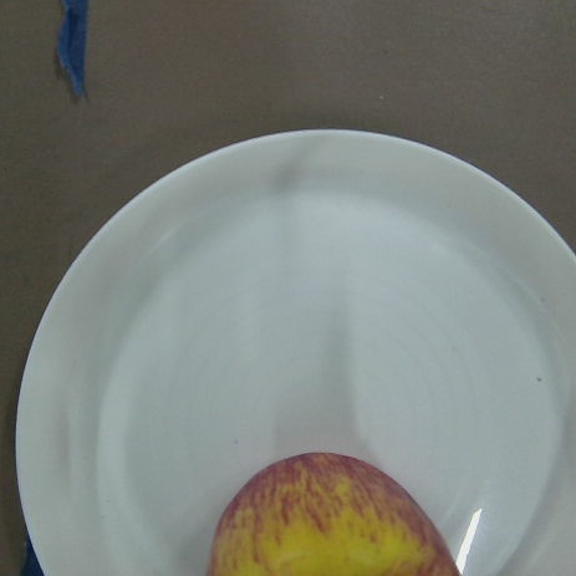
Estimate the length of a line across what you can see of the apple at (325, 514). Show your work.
Actual size ≈ 5.6 cm
Edge pixels: (223, 514), (424, 514)
Apparent size = 424 − 223 = 201 px
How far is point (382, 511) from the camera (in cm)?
14.5
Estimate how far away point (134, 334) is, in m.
0.18
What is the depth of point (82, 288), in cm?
17.7
